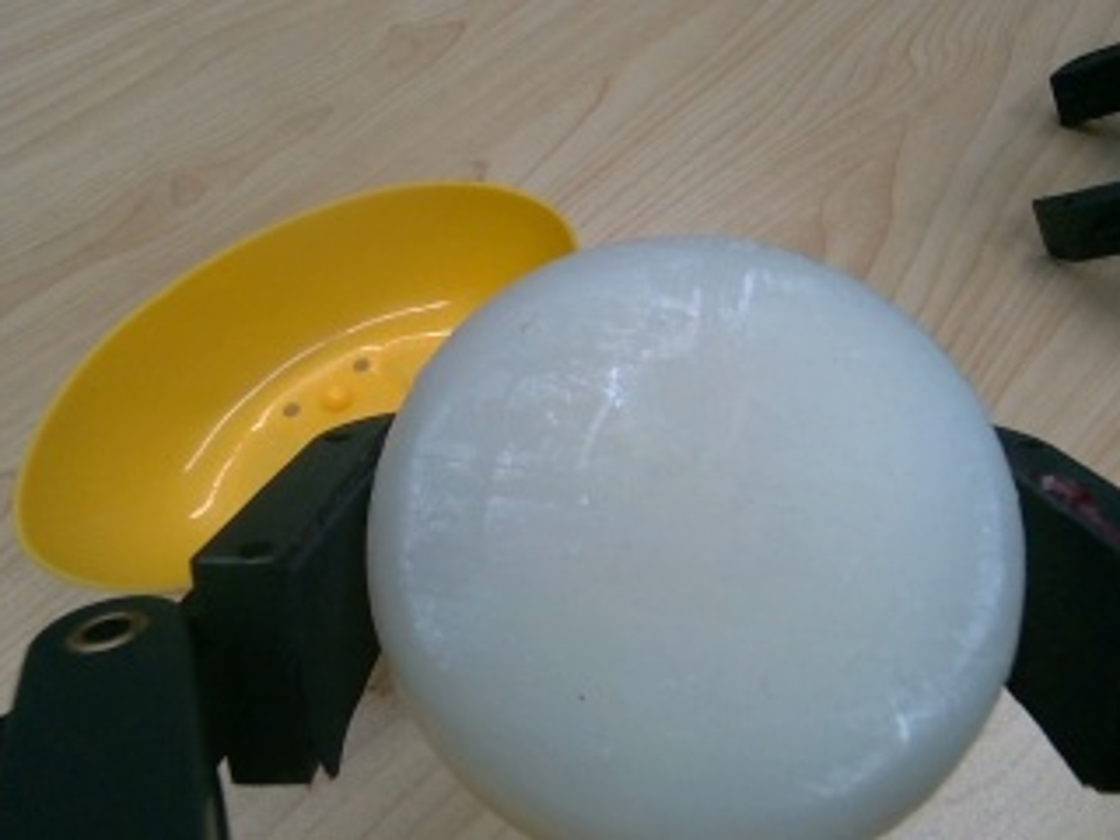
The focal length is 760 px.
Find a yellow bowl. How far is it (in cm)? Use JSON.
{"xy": [281, 341], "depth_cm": 18.3}
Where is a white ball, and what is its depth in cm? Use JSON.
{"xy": [694, 530], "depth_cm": 7.0}
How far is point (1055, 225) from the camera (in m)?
0.24
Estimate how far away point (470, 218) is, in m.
0.18
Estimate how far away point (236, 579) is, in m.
0.07
